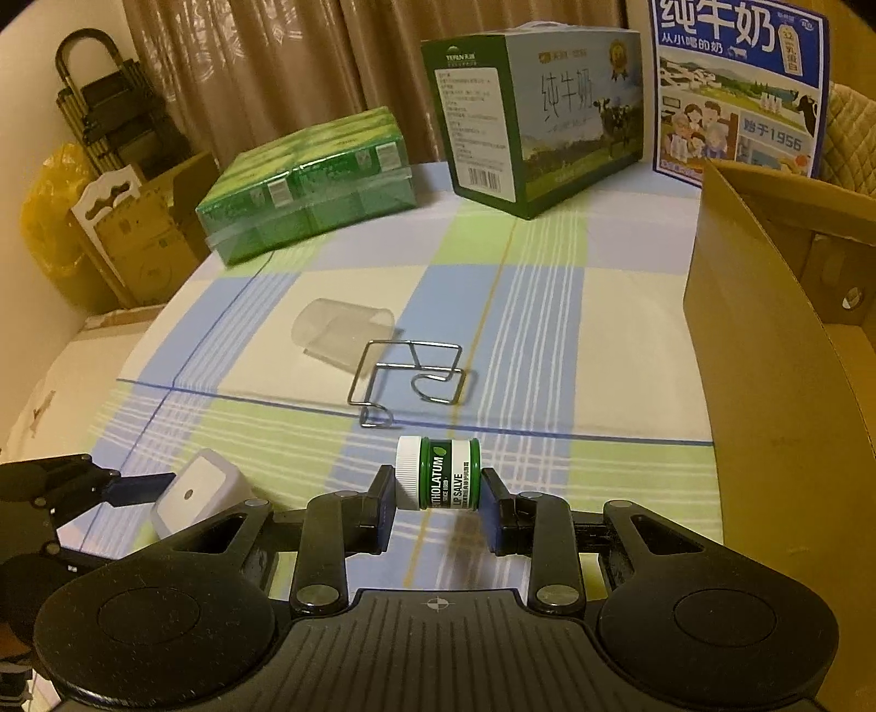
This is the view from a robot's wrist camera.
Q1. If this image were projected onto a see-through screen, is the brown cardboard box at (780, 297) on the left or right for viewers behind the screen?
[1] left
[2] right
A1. 1

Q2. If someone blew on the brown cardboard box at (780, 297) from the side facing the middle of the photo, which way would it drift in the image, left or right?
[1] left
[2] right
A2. 2

